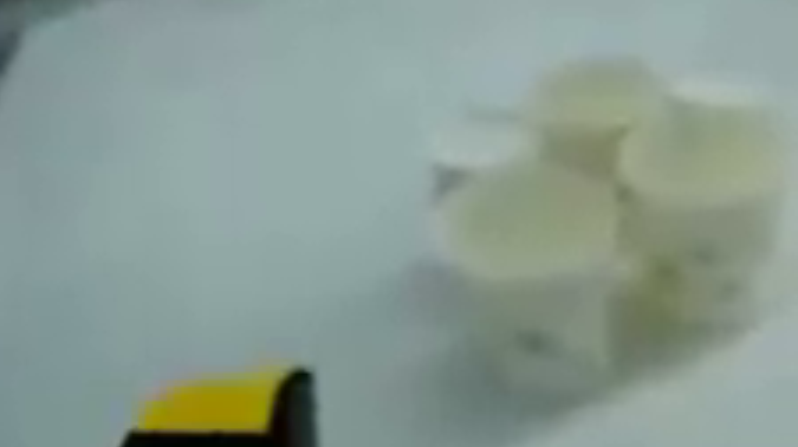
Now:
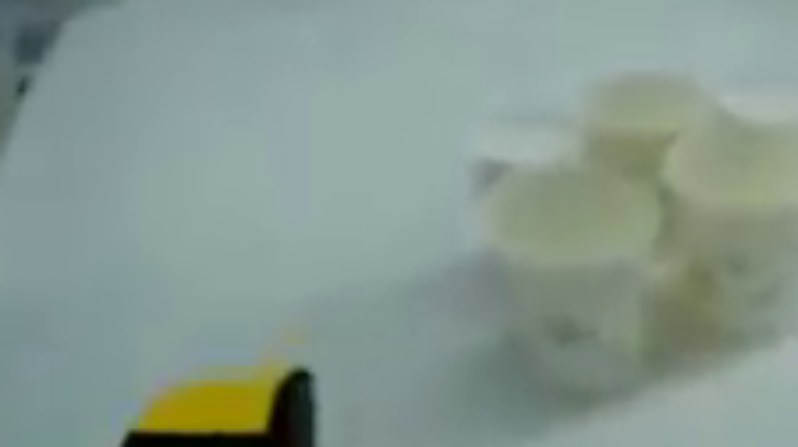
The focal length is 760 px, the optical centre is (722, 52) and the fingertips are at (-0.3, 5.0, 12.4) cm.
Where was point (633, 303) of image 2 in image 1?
[596, 307]
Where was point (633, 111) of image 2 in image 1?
[584, 106]
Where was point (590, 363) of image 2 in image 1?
[557, 371]
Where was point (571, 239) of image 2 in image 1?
[528, 248]
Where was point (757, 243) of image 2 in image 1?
[720, 232]
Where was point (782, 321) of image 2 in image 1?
[747, 313]
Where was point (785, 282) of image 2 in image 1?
[751, 272]
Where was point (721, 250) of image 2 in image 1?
[684, 242]
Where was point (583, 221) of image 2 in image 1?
[539, 228]
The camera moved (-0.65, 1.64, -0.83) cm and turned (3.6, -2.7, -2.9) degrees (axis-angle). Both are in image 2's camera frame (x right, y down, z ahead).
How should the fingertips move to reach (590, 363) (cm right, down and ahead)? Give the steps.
In image 1: (557, 371)
Lens distortion: noticeable, but triangulation still works here
With the camera's turn undone = (557, 371) rotated by (-3.6, 2.7, 2.9) degrees = (573, 417)
Parallax in y = 417 - 363 = 54 px
Pixels from centre = 417 - 52 = 365 px
Depth = (focal length * move down - pixels from centre * move ahead) / parallax = (760 * 1.64 - 365 * (-0.83)) / 54 = (1246.4 - (-302.95)) / 54 = 1549.35 / 54 = 28.7 cm
Right of the camera: about -5.3 cm
Down from the camera: about 12.6 cm
From the fingertips = (right, down, depth) - fingertips = (-5.3, 12.6, 28.7) - (-0.3, 5.0, 12.4) = (-5.0, 7.6, 16.3) cm
Is that point where the fingertips would close? no
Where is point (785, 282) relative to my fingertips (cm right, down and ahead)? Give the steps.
In image 1: (751, 272)
Lens distortion: small
With the camera's turn undone = (751, 272) rotated by (-3.6, 2.7, 2.9) degrees = (775, 328)
Parallax in y = 328 - 282 = 46 px
Pixels from centre = 328 - 52 = 276 px
Depth = (focal length * move down - pixels from centre * move ahead) / parallax = (760 * 1.64 - 276 * (-0.83)) / 46 = (1246.4 - (-229.08)) / 46 = 1475.48 / 46 = 32.1 cm
Right of the camera: about 2.8 cm
Down from the camera: about 10.1 cm
From the fingertips = (right, down, depth) - fingertips = (2.8, 10.1, 32.1) - (-0.3, 5.0, 12.4) = (3.1, 5.1, 19.7) cm
Is that point where the fingertips would close? no
